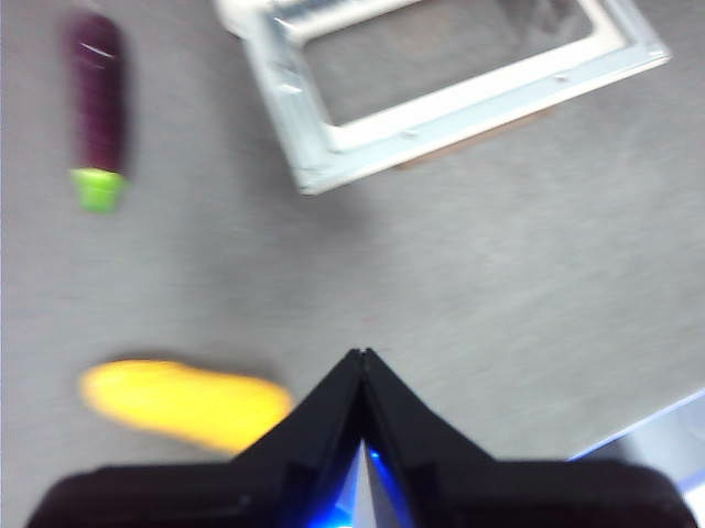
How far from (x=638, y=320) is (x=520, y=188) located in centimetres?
13.4

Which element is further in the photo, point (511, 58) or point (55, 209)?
point (511, 58)

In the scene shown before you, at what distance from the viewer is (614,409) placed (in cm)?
36.4

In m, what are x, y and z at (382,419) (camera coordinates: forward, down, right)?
(0.092, 0.028, 0.004)

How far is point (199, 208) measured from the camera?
0.41m

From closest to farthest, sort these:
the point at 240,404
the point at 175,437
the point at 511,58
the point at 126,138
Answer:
the point at 240,404 < the point at 175,437 < the point at 126,138 < the point at 511,58

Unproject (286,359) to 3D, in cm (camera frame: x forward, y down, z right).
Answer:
(37.3, 7.1, -5.5)

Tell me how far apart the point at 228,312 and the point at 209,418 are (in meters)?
0.09

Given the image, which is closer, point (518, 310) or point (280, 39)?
point (518, 310)

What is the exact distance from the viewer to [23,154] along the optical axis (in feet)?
1.37

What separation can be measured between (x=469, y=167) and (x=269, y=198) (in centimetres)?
16.7

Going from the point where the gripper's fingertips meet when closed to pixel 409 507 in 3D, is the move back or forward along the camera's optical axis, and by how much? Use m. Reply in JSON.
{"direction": "back", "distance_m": 0.053}

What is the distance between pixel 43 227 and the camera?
402 millimetres

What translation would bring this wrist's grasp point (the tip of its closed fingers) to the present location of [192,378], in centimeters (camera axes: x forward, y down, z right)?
(21.0, 4.7, -11.3)

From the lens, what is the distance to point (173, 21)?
1.493ft

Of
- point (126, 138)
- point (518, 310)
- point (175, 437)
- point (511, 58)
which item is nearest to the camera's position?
point (175, 437)

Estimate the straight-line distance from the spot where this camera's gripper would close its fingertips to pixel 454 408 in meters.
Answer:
0.26

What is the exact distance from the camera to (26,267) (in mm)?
393

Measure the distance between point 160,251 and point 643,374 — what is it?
37.8cm

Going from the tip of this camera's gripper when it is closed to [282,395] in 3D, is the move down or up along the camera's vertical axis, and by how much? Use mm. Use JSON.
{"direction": "down", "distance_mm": 58}

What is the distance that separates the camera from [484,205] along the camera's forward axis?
40.4cm

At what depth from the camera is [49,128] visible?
0.43 meters

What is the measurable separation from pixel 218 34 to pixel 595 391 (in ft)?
1.41

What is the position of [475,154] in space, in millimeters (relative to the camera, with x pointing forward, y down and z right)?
(416, -92, 95)

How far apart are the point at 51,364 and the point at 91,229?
0.11 meters

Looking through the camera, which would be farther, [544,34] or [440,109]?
[544,34]

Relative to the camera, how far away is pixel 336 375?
0.370ft
